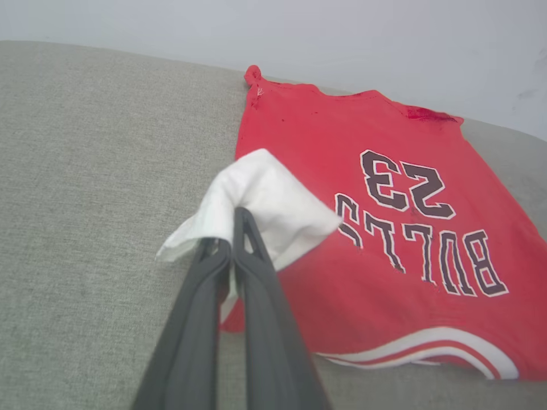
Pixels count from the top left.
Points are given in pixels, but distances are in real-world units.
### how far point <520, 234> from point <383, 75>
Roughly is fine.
48 centimetres

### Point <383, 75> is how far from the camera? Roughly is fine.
65 centimetres

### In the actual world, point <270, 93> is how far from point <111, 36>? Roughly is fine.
43 centimetres

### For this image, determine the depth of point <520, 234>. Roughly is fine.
30 centimetres

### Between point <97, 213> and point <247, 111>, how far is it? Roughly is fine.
20 centimetres

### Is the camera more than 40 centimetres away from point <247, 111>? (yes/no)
no

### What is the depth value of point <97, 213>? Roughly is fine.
20 centimetres

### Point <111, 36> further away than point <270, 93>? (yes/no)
yes

